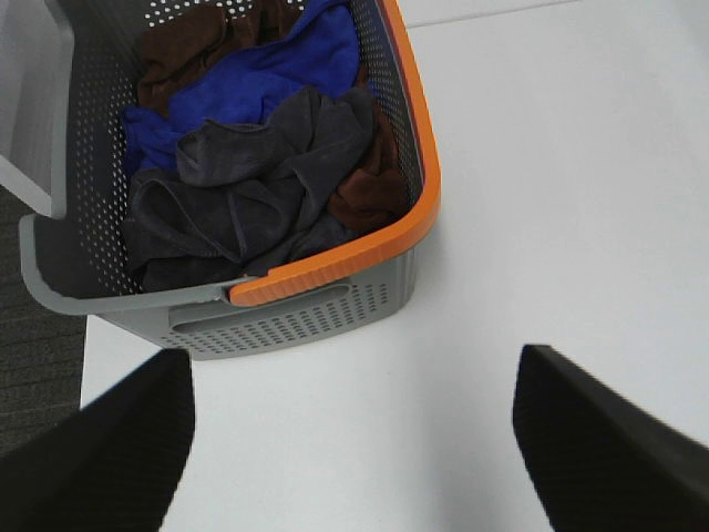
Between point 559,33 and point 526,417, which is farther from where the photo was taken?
point 559,33

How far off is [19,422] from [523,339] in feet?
4.018

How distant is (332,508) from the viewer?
435mm

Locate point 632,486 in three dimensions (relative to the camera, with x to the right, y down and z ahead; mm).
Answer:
(39, 34, 77)

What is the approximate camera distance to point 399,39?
38.2cm

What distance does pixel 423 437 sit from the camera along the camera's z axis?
45.0 cm

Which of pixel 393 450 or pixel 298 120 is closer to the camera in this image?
pixel 393 450

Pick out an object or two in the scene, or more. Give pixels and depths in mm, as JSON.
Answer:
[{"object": "brown towel", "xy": [183, 50], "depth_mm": 553}, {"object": "dark grey towel", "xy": [244, 188], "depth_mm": 465}, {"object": "blue towel", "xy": [266, 78], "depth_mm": 557}]

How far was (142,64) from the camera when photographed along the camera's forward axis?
22.56 inches

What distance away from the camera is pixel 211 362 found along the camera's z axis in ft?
1.622

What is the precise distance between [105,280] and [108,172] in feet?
0.375

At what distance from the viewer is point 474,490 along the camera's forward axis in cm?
43.0

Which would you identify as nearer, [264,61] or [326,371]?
[326,371]

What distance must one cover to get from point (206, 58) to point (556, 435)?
0.549 meters

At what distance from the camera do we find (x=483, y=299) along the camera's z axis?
0.495 metres

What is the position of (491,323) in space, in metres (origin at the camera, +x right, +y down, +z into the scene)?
(0.123, 0.072, 0.484)

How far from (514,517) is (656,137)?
0.383 m

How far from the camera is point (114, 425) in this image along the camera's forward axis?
0.085 m
